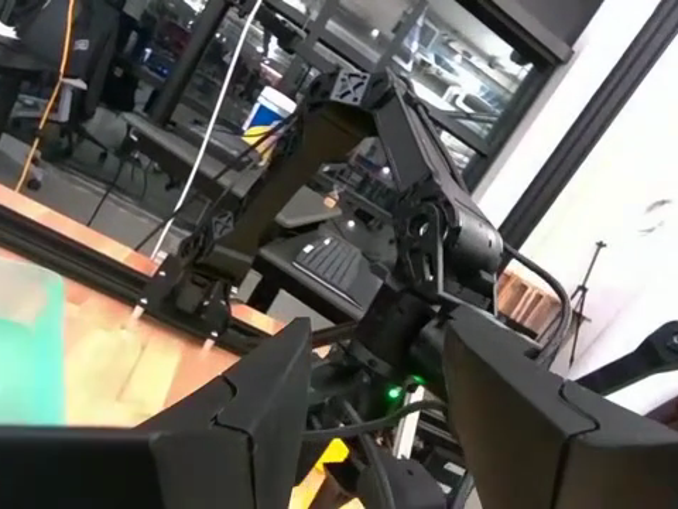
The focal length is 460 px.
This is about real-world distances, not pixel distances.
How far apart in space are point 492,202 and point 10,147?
10.630ft

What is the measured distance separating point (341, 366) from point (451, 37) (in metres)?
3.585

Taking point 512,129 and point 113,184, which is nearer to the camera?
point 113,184

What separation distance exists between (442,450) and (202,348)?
44.1 cm

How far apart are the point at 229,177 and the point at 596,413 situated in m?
1.035

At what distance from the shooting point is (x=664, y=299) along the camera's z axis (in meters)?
2.984

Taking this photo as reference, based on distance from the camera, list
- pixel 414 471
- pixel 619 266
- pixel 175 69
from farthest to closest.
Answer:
pixel 619 266
pixel 175 69
pixel 414 471

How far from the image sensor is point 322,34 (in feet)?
10.625

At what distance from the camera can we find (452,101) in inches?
141.15

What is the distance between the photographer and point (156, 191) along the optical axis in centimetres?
329.7

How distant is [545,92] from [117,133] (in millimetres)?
3222

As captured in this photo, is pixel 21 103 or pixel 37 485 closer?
pixel 37 485

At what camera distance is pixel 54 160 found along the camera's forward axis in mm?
3085

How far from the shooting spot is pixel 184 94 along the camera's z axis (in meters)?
1.110

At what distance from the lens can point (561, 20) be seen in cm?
329.6

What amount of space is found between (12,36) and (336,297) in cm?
206.2

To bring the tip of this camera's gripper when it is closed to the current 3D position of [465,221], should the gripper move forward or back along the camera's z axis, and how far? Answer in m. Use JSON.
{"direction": "forward", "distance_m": 0.218}

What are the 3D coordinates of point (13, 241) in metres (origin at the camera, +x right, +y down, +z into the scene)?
(-0.429, -0.018, 0.591)

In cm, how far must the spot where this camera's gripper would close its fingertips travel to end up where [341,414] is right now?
23.1

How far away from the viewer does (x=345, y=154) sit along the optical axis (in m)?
0.547

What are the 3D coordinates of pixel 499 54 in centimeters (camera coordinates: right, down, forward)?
(121.7, -152.0, 349.0)

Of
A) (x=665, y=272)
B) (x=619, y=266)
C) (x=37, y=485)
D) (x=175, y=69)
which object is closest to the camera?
(x=37, y=485)

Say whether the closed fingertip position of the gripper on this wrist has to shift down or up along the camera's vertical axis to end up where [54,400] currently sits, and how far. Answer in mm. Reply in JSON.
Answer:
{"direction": "down", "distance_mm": 94}

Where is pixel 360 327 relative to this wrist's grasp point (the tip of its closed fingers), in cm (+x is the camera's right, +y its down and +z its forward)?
(0.8, 3.6, 24.7)

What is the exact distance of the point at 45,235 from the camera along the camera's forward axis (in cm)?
63.8

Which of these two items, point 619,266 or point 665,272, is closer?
point 665,272

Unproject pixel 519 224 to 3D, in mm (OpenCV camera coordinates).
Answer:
(266, -45, 680)
